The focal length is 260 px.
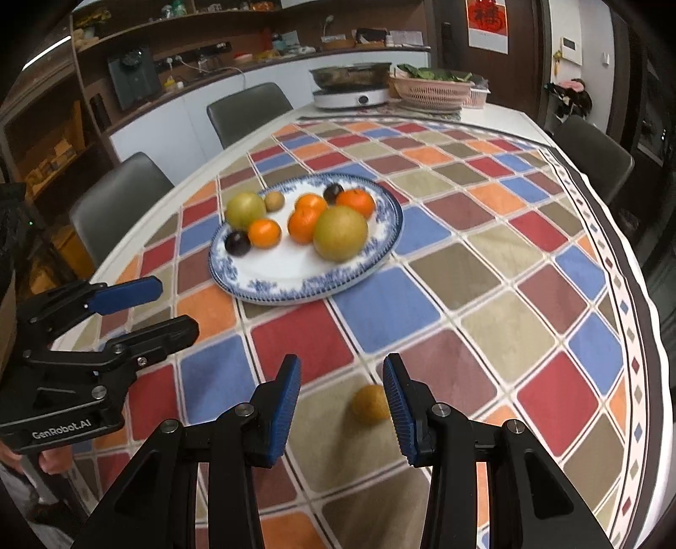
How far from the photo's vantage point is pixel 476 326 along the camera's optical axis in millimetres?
186

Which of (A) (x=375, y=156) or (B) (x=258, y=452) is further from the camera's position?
(A) (x=375, y=156)

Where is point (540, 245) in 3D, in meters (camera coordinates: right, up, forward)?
(0.226, 0.052, 0.230)

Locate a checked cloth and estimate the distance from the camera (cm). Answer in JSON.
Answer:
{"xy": [486, 262], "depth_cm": 22.5}

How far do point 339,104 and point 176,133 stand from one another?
0.730 m

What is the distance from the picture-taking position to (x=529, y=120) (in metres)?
0.598

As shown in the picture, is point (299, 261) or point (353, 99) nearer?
point (299, 261)

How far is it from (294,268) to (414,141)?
37.4 centimetres

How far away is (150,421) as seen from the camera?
162 mm

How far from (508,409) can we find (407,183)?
0.974 feet

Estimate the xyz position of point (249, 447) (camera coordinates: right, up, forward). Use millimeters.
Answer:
(-27, -46, 63)

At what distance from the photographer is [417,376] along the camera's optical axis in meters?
0.169

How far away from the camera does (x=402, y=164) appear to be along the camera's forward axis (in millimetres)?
365

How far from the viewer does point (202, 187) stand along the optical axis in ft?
1.405

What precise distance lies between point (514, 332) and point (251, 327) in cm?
22.1

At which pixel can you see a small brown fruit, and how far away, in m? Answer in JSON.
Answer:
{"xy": [371, 404], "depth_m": 0.148}

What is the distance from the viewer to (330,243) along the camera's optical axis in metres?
0.218

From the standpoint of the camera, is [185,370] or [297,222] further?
[297,222]

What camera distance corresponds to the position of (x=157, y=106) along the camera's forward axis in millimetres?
646
